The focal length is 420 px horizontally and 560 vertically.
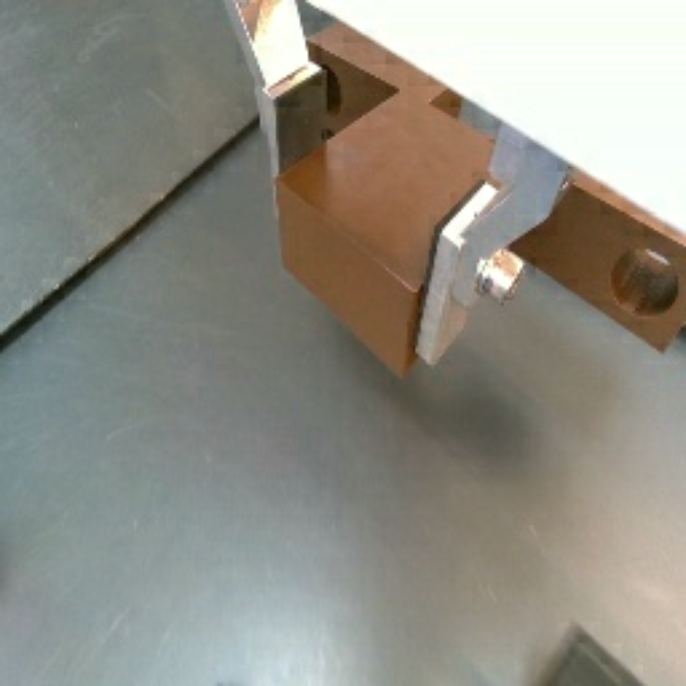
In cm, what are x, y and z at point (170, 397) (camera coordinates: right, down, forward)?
(-8.3, 2.0, 21.1)

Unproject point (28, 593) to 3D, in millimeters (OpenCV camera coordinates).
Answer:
(-126, 76, 171)

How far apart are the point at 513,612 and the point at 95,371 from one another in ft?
0.71

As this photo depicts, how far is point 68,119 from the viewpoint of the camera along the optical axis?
0.798 feet

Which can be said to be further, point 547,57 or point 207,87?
point 207,87

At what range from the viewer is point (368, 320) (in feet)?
0.48

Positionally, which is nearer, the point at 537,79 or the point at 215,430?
the point at 537,79

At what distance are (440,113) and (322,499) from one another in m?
0.14

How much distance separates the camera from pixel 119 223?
0.26 meters

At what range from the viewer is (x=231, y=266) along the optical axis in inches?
9.92

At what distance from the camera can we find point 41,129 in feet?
0.77

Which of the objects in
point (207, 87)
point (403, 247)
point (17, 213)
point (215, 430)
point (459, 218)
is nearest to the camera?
point (459, 218)

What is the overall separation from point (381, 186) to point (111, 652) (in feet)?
0.55

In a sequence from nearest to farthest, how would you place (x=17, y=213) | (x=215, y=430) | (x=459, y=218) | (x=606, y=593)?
1. (x=459, y=218)
2. (x=606, y=593)
3. (x=215, y=430)
4. (x=17, y=213)

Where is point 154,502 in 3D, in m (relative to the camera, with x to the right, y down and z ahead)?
(-0.081, 0.052, 0.186)

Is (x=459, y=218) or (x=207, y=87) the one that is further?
(x=207, y=87)

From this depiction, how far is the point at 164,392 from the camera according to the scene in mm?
213

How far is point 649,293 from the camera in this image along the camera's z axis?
16.1cm

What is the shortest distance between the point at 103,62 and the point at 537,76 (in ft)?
0.90

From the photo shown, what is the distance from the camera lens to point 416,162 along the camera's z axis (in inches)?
6.34

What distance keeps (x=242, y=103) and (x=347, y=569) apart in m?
0.25

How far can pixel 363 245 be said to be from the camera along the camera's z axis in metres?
0.14

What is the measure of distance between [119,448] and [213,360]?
54 millimetres
